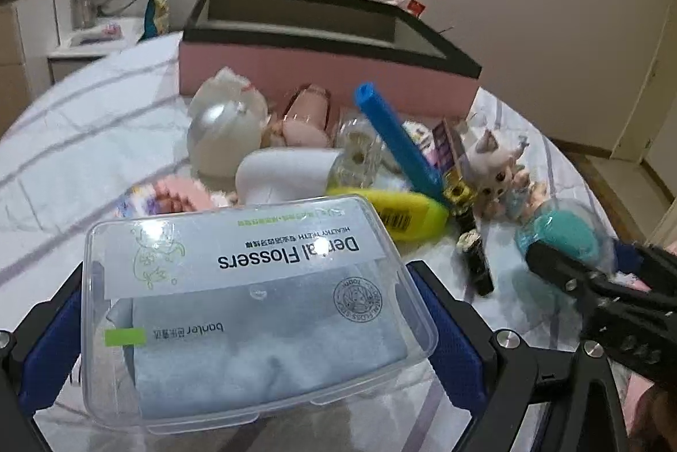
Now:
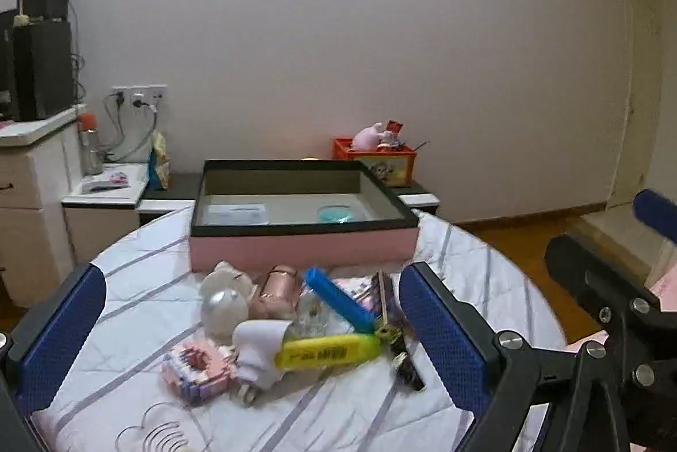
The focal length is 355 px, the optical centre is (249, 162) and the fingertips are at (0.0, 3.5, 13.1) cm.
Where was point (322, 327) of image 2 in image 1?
[369, 183]
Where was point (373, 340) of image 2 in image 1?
[441, 205]
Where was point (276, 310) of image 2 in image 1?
[306, 142]
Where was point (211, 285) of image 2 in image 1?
[207, 99]
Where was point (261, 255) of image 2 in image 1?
[281, 76]
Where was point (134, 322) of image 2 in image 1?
[89, 156]
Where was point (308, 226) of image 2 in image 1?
[346, 44]
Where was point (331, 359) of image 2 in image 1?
[389, 228]
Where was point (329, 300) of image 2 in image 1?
[387, 135]
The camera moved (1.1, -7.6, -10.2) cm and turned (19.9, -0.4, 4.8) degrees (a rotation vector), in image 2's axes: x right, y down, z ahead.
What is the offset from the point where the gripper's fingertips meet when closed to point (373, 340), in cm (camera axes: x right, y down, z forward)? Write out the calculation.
Same point in image 1: (441, 205)
Lens distortion: large, but it has little effect on this depth
Without the rotation = (441, 205) rotated by (-19.9, 0.4, -4.8) degrees = (473, 322)
Disparity in x = 473 - 373 = 100 px
Pixels from centre = 473 - 249 = 224 px
Depth = (focal length * move right - pixels from centre * move ahead) / disparity = (355 * 1.1 - 224 * (-10.2)) / 100 = (390.5 - (-2284.8)) / 100 = 2675.3 / 100 = 26.8 cm
Right of the camera ≈ 10.7 cm
Down from the camera ≈ 15.5 cm
From the fingertips = (right, down, depth) - fingertips = (10.7, 15.5, 26.8) - (0.0, 3.5, 13.1) = (10.7, 12.0, 13.7) cm
Between the fingers? no
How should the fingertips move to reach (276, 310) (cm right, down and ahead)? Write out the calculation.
Same point in image 1: (306, 142)
Lens distortion: too large to triangulate
Depth by eye ≈ 29.9 cm
Right of the camera ≈ 2.5 cm
Down from the camera ≈ 13.3 cm
From the fingertips = (right, down, depth) - fingertips = (2.5, 13.3, 29.9) - (0.0, 3.5, 13.1) = (2.5, 9.8, 16.8) cm
Between the fingers? no
